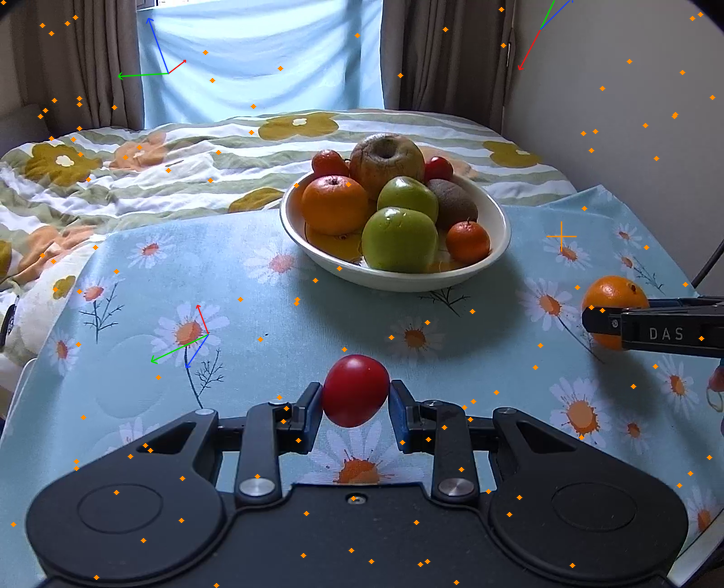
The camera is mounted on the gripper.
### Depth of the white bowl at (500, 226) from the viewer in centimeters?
26.6 cm.

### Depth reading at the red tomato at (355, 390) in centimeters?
13.5 cm.

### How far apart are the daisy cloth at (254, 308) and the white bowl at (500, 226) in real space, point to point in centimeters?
21.3 cm.

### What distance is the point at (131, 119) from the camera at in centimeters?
109.0 cm.

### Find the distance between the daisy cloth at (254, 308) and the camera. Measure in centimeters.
23.8 cm.

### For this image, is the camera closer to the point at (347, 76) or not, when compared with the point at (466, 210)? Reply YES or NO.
NO.

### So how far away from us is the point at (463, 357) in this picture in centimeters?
21.4 cm.

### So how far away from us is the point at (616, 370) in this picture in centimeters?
20.4 cm.

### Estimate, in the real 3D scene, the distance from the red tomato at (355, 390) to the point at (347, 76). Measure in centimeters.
157.3 cm.

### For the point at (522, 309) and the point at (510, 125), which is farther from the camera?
The point at (510, 125).

